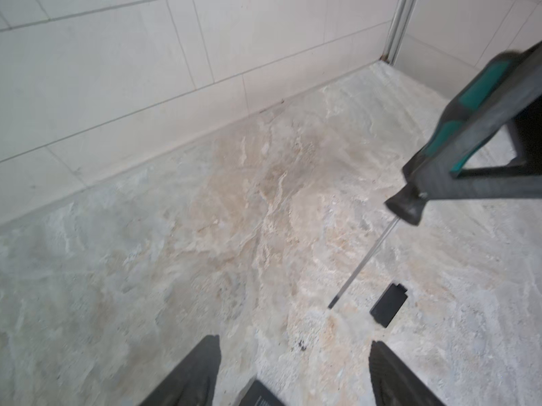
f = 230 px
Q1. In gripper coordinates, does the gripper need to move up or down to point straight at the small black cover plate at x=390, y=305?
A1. down

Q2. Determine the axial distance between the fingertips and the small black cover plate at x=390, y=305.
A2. 6.1 in

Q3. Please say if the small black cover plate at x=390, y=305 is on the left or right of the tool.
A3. right

